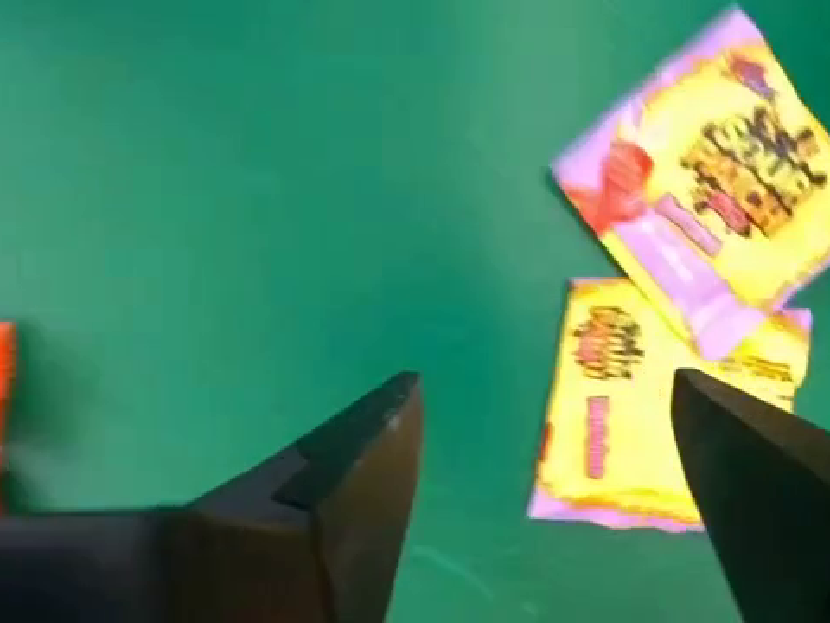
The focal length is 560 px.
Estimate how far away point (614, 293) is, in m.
0.18
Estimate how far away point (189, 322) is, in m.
0.17
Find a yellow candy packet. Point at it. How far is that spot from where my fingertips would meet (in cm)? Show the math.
Where the fingertips would meet: at (544, 404), depth: about 10.9 cm
Yellow candy packet: at (725, 199), depth: about 17.4 cm
Ahead = object depth - fingertip depth = 17.4 - 10.9 = 6.5 cm
Right of the fingertips: about 6.3 cm
Down from the fingertips: about -5.3 cm
Total distance = sqrt(ahead^2 + right^2 + down^2) = sqrt(6.5^2 + 6.3^2 + (-5.3)^2) = 10.5 cm
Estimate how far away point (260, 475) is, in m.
0.07
